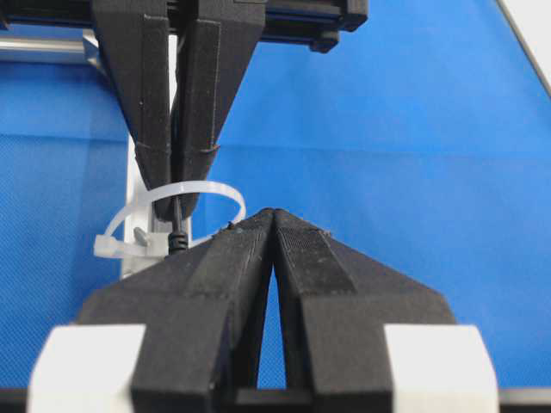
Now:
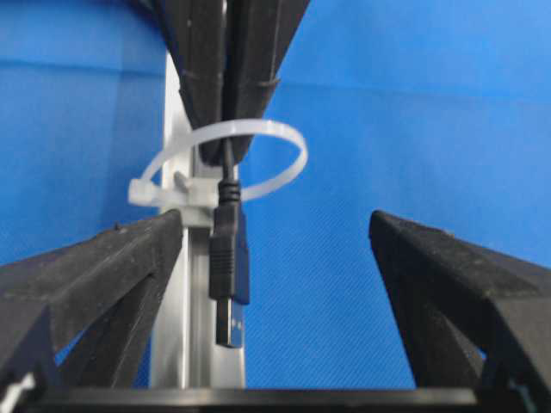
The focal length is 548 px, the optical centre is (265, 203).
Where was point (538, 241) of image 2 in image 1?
[462, 277]
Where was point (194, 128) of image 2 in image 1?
[148, 189]
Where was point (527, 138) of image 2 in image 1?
[453, 186]
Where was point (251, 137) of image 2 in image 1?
[197, 195]
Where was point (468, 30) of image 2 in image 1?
[401, 92]
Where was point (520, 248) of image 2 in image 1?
[446, 283]
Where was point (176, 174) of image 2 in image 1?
[136, 229]
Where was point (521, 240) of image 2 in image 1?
[447, 276]
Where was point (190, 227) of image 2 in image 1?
hidden
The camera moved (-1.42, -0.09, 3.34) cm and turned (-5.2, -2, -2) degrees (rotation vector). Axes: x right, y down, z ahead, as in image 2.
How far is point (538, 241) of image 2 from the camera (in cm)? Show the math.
Match in image 1: (462, 277)
Lens distortion: small
Corrected for the turn = (462, 277) rotated by (5.2, 2, 2) degrees = (480, 235)
Parallax in x = 480 - 538 = -58 px
Pixels from centre = 480 - 265 = 215 px
Depth = (focal length × move right - pixels from centre × move ahead) / parallax = (548 × (-1.42) - 215 × 3.34) / (-58) = (-778.16 - 718.1) / (-58) = -1496.26 / (-58) = 25.8 cm
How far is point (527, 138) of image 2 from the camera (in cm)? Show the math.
Match in image 1: (453, 186)
Lens distortion: small
Corrected for the turn = (453, 186) rotated by (5.2, 2, 2) degrees = (477, 142)
Parallax in x = 477 - 527 = -50 px
Pixels from centre = 477 - 265 = 212 px
Depth = (focal length × move right - pixels from centre × move ahead) / parallax = (548 × (-1.42) - 212 × 3.34) / (-50) = (-778.16 - 708.08) / (-50) = -1486.24 / (-50) = 29.7 cm
